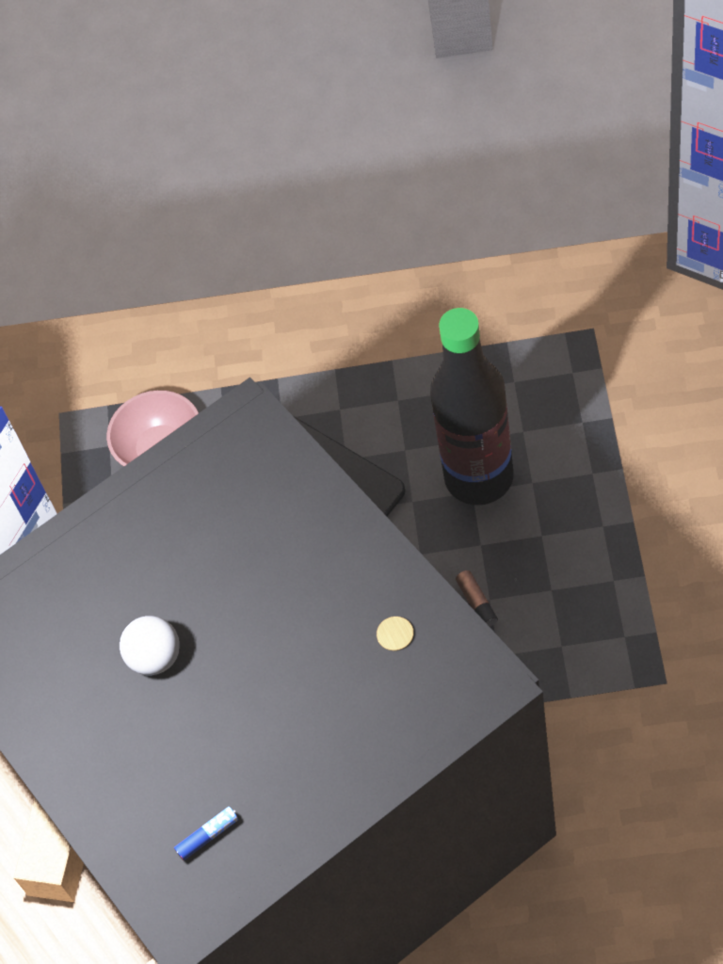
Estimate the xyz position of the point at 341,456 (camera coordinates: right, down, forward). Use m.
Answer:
(-0.018, -0.022, 1.752)

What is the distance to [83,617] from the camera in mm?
1398

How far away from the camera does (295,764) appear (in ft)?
4.348

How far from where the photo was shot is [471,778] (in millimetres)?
1356

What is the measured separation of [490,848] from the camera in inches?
58.51

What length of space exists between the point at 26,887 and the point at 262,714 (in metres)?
0.224

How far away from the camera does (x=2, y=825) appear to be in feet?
4.808

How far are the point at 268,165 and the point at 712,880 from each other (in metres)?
1.750

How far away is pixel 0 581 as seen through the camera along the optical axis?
1.419m

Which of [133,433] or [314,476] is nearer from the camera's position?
[314,476]

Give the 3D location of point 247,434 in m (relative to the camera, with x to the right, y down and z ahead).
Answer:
(-0.082, -0.034, 1.456)

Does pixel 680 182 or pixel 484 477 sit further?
pixel 484 477

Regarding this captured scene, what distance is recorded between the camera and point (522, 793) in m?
1.446

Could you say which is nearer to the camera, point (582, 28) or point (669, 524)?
point (669, 524)

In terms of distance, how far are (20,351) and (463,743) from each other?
0.720 metres

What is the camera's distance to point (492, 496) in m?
1.713

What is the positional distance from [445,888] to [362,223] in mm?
1641
